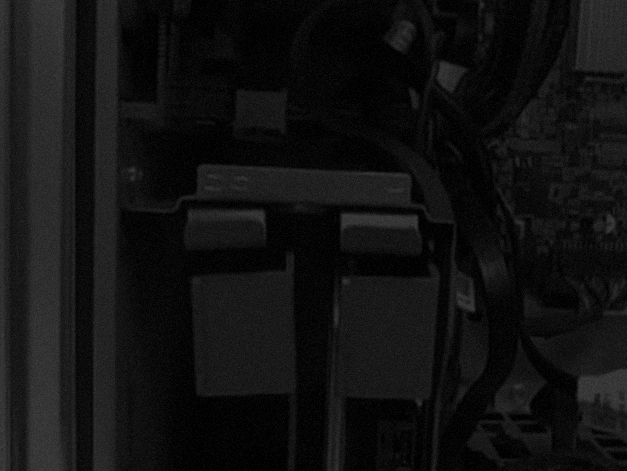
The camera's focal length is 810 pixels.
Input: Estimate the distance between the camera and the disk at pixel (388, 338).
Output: The disk at pixel (388, 338) lies at roughly 6.6 inches from the camera.
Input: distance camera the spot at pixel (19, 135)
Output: Seen from the camera, the spot at pixel (19, 135) lies at a depth of 12.4 inches.
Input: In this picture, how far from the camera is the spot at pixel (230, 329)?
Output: From where the picture was taken, the spot at pixel (230, 329) is about 6.6 inches away.
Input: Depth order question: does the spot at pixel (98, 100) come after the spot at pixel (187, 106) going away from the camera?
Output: Nope.
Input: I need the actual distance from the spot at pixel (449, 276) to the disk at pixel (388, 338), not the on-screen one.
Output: The distance from the spot at pixel (449, 276) to the disk at pixel (388, 338) is 0.7 inches.
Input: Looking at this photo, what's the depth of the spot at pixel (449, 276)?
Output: The distance between the lens and the spot at pixel (449, 276) is 6.8 inches.
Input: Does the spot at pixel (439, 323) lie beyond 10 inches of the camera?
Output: Nope.
